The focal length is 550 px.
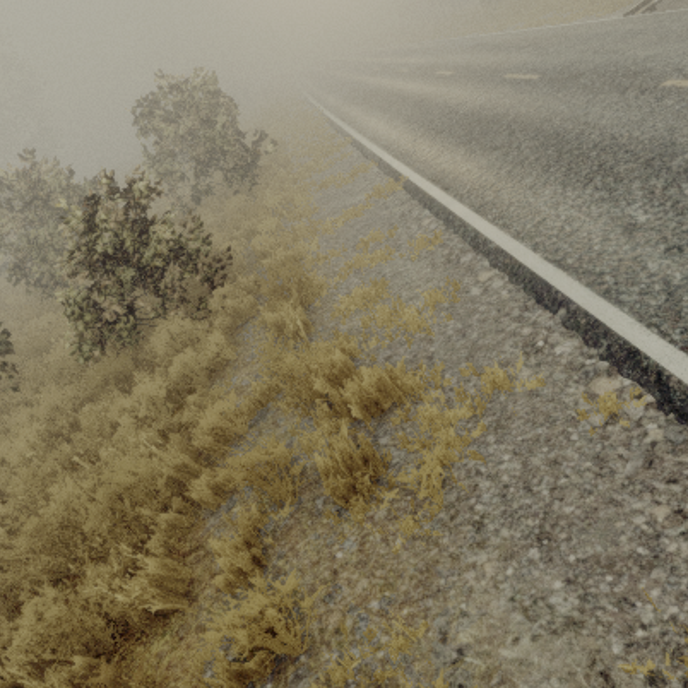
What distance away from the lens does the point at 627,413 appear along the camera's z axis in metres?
3.61

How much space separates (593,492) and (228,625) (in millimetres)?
2264

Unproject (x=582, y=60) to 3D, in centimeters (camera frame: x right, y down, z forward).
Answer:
(495, -587, 1090)

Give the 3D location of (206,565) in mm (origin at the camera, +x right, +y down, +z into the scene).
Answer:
(-1063, 1720, 4393)

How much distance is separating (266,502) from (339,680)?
5.62ft

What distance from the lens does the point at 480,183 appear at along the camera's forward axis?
785cm

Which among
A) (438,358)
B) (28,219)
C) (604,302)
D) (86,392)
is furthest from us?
(28,219)

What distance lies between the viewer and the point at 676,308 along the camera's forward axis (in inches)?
156

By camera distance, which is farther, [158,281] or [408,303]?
[158,281]

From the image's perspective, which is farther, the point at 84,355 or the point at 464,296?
the point at 84,355

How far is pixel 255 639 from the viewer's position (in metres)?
3.06

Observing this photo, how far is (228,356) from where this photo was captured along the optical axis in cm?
717

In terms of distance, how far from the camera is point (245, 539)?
4.04 metres

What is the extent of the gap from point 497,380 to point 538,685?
85.5 inches

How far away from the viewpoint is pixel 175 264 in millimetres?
8376

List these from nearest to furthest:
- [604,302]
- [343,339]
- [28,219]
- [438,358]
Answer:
[604,302], [438,358], [343,339], [28,219]

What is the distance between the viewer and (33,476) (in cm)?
600

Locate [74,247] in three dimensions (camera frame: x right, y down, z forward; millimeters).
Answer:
(-4067, -1489, 8496)

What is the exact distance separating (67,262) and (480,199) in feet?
20.2

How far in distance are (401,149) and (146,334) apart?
6.53 m
